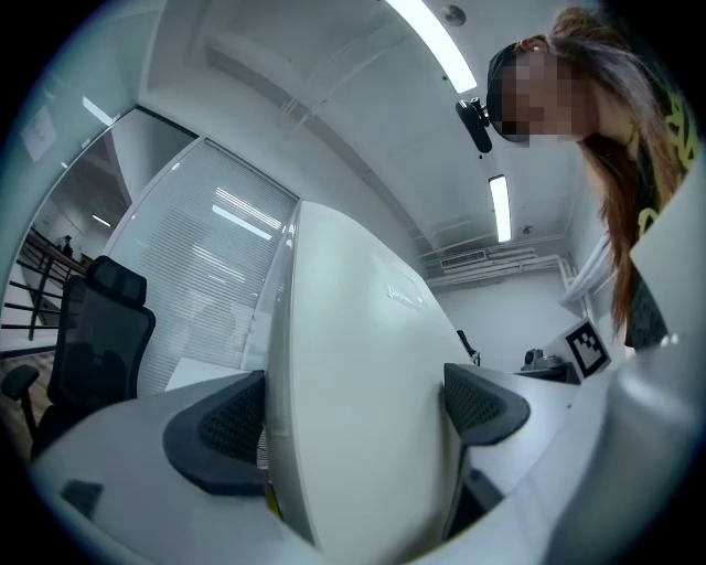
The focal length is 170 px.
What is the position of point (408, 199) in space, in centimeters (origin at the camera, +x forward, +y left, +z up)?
(237.2, -84.4, 133.3)

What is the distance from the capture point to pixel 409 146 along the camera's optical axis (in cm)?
168.1

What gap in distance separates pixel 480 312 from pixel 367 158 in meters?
3.305

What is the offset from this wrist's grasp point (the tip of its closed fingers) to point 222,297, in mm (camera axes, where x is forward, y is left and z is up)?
(810, 876, -34)

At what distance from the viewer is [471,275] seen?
270.6 cm

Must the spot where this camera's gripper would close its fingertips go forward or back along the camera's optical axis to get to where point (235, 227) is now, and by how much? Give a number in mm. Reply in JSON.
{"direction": "forward", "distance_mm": 931}

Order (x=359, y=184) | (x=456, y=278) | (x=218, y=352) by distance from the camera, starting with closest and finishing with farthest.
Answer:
(x=218, y=352)
(x=359, y=184)
(x=456, y=278)

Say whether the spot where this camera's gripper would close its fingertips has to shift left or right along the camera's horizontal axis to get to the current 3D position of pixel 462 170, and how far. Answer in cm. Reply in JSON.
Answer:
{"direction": "right", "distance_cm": 145.7}

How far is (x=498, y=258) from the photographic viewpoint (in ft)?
8.207

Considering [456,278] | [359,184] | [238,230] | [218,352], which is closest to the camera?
[218,352]

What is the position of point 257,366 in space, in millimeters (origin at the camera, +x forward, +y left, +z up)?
(986, 672, -574)

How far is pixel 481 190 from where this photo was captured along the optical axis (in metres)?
1.911

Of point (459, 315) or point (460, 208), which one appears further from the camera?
point (459, 315)

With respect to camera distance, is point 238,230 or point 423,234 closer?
point 238,230

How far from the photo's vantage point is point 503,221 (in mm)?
1641

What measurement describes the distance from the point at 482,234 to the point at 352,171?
2.571 metres

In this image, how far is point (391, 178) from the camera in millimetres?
2103

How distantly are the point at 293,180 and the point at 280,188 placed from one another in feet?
0.609

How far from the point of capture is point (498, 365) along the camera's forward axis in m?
2.213

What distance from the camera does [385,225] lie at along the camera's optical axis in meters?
2.568

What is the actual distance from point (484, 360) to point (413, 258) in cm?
234.7

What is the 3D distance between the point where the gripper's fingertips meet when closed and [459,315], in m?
3.647

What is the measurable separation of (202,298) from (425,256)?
367.2cm

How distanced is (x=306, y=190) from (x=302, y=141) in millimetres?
742

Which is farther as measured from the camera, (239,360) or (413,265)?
(413,265)

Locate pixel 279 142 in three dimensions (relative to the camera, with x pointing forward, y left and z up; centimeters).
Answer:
(134.2, 78.6, 148.1)

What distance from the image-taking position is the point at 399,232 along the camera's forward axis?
9.510 ft
